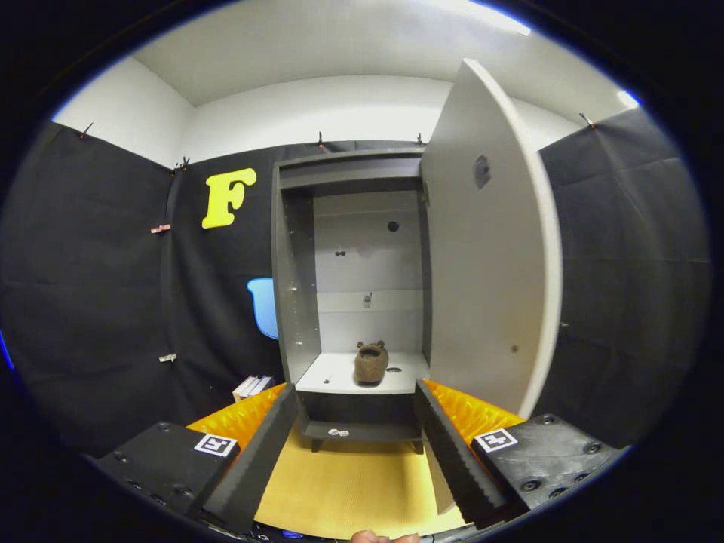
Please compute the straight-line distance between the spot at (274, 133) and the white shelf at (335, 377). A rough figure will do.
About 1257 millimetres.

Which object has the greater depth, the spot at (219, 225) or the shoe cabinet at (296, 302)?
The spot at (219, 225).

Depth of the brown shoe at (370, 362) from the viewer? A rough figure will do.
About 540 millimetres.

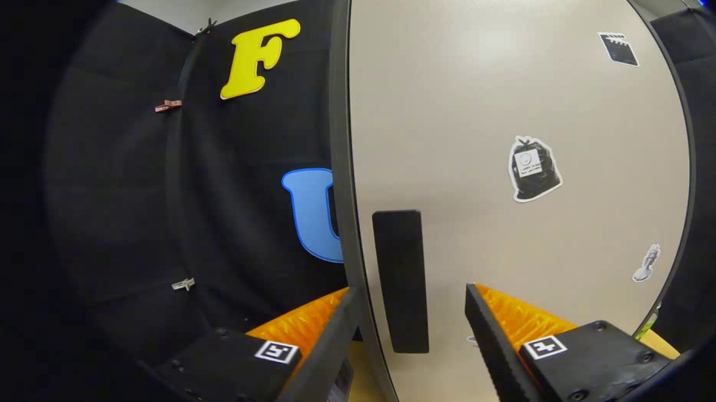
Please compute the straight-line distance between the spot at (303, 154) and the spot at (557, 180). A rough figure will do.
About 627 millimetres.

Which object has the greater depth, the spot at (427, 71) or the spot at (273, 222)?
The spot at (273, 222).

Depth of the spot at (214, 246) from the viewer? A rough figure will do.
About 737 millimetres.

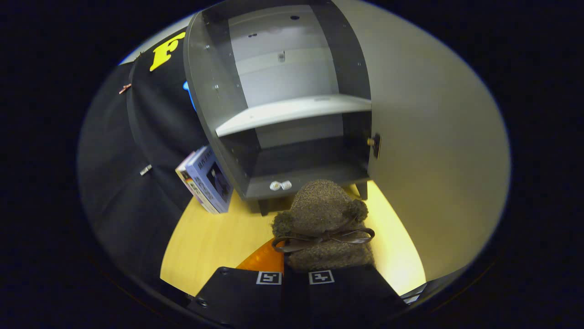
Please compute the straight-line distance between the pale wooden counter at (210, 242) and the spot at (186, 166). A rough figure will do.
About 288 millimetres.

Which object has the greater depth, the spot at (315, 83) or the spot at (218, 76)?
The spot at (315, 83).

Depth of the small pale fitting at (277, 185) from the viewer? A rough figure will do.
About 389 millimetres.

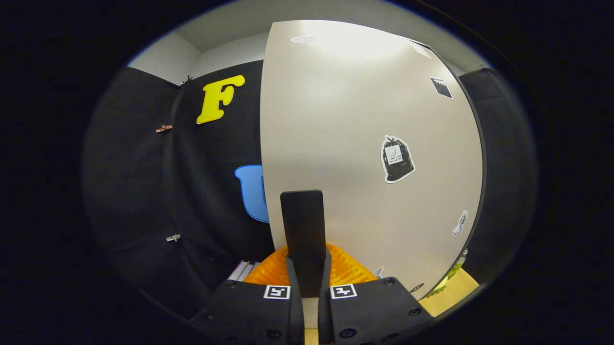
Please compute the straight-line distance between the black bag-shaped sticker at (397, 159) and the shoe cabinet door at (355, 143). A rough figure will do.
About 59 millimetres.

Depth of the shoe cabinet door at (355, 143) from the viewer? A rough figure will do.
About 169 millimetres.

